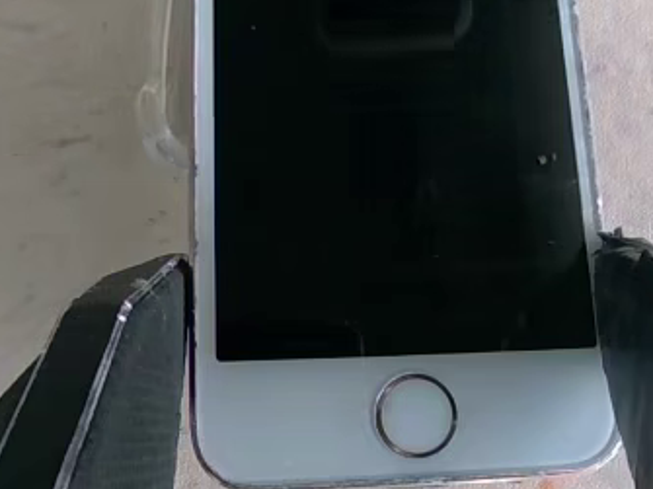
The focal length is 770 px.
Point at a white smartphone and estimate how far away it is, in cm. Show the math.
Location: (396, 209)
Edge pixels: (195, 116), (585, 116)
Size in pixels = 585 - 195 = 390 px
Real size ≈ 5.4 cm
Depth = focal length · real size / size in pixels = 770 · 5.4 / 390 = 10.7 cm
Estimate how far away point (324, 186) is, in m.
0.103
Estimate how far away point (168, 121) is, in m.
0.121
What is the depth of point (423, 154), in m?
0.104
